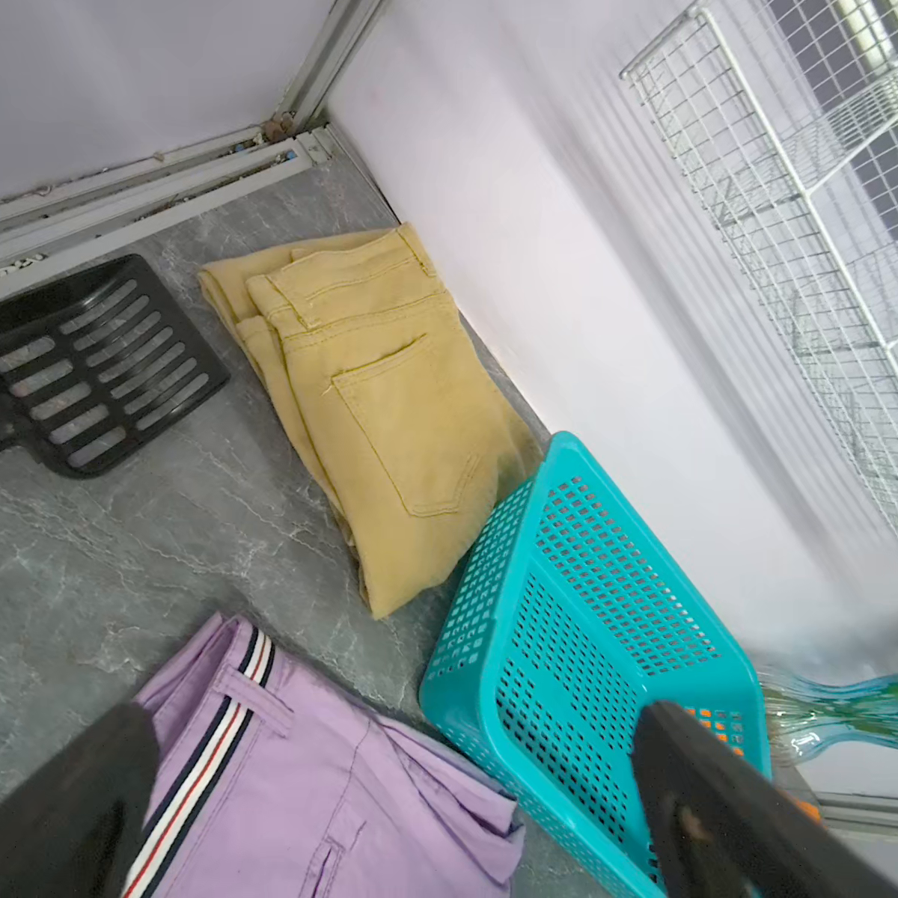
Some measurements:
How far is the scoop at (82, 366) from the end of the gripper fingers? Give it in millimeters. 292 millimeters.
